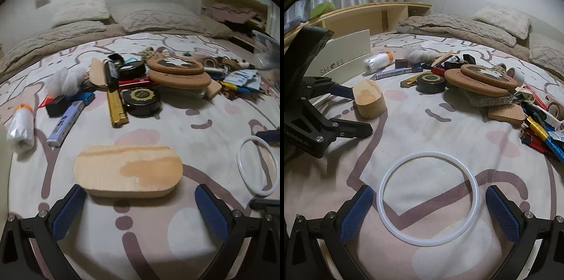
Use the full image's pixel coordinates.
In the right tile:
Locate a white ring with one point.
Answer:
(428, 198)

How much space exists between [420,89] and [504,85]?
12.5cm

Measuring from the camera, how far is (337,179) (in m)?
0.10

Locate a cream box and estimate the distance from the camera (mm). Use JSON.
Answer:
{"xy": [347, 54], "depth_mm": 228}

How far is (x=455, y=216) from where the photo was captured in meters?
0.08

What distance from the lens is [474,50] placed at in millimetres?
425

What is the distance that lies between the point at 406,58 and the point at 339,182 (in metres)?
0.29

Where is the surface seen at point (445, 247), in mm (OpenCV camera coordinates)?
(14, 73, 68)

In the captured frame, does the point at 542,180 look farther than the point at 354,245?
Yes

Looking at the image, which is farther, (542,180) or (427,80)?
(427,80)

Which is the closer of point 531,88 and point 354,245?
point 354,245

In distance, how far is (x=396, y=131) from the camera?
0.465 ft

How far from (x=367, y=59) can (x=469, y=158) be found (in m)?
0.30

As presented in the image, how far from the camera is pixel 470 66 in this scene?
0.19 metres

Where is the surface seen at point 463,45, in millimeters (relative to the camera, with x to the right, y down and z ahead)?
(172, -432, 473)

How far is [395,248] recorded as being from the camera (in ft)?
0.22

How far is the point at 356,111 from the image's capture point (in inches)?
6.79

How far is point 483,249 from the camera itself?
0.206ft

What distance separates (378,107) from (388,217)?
0.12m
